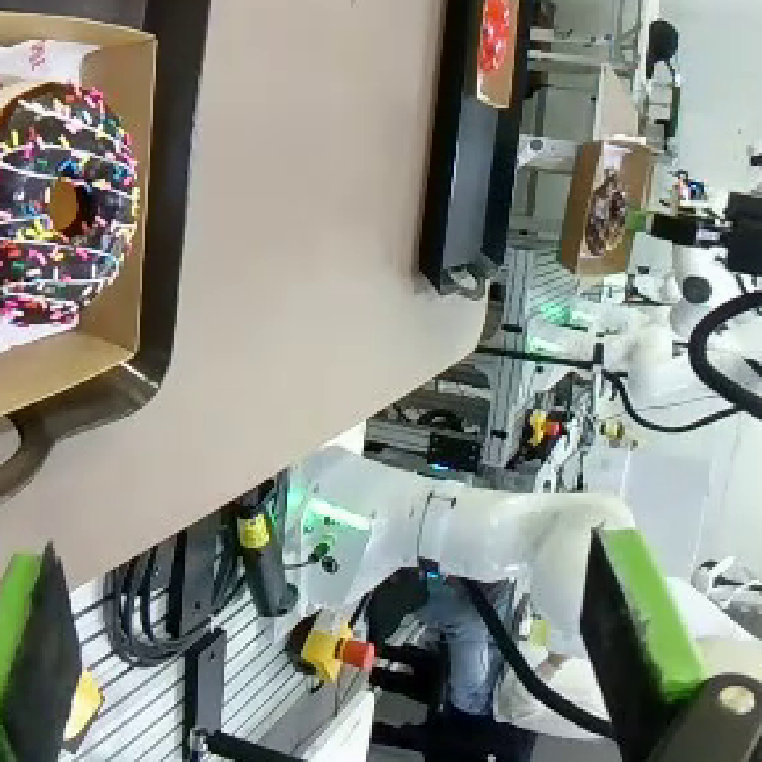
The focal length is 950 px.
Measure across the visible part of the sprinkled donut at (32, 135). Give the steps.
Real size ≈ 9.1 cm
Edges: (36, 85), (36, 322)
Apparent size = 322 − 85 = 237 px
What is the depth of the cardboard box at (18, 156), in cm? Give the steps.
Real size ≈ 15.0 cm
Edges: (12, 409), (22, 13)
Apparent size = √((22 − 12)² + (409 − 13)²) = 396 px
Depth = focal length × real size / apparent size = 950 × 15.0 / 396 = 36.0 cm
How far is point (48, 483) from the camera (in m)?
0.431
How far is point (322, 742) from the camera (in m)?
1.201
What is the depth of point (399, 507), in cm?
110.1
